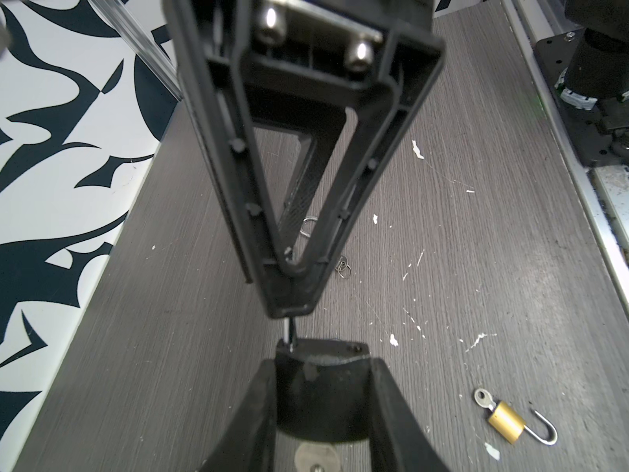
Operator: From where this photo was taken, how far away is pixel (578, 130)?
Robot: 28.3 centimetres
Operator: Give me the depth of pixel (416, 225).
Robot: 31.7 centimetres
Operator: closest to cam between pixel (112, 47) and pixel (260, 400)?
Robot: pixel (260, 400)
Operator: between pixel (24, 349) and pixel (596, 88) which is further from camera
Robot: pixel (24, 349)
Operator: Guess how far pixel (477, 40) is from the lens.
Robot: 40.2 centimetres
